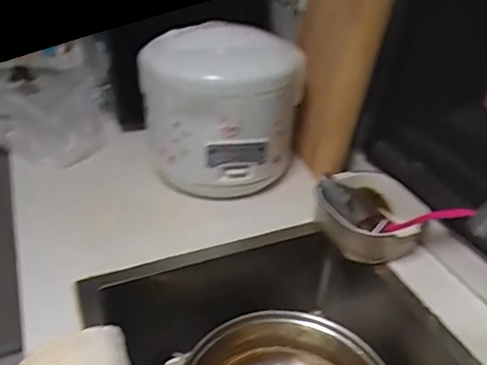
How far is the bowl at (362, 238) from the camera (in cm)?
74.8
